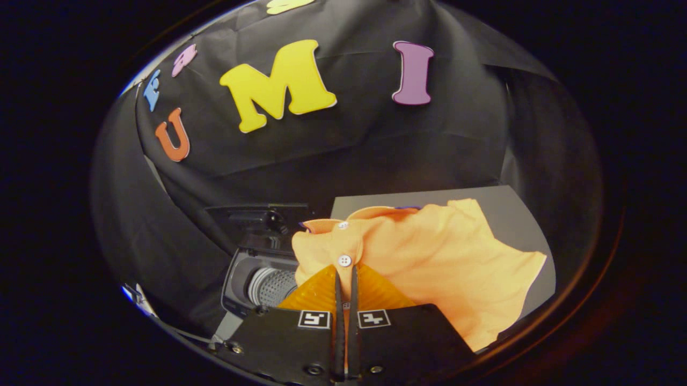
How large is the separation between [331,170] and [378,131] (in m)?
0.24

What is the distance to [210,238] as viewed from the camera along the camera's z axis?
0.90 metres

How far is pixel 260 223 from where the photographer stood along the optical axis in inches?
13.92

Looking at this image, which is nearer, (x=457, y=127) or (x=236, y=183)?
(x=457, y=127)

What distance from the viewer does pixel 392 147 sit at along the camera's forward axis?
57.1cm

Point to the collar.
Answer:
(370, 213)

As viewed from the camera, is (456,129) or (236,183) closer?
(456,129)

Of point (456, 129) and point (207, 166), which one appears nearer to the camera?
point (456, 129)

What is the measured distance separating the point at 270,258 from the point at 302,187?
0.35 metres

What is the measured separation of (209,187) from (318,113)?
0.74m

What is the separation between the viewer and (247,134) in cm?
52.8

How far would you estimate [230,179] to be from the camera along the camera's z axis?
2.229 ft

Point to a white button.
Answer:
[344, 260]

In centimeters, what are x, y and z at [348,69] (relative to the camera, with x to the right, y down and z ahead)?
(0.0, -42.9, 37.7)

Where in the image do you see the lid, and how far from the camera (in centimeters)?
[258, 217], 35.1 centimeters

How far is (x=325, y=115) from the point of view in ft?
1.62

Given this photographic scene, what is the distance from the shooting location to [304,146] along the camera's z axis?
57.4 centimetres

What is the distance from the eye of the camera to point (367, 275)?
10.9 centimetres

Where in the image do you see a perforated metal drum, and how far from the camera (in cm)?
(271, 287), 49.2 cm

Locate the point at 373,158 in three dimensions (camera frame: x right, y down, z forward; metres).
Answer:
(0.091, -0.152, 0.604)

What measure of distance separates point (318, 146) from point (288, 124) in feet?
0.46
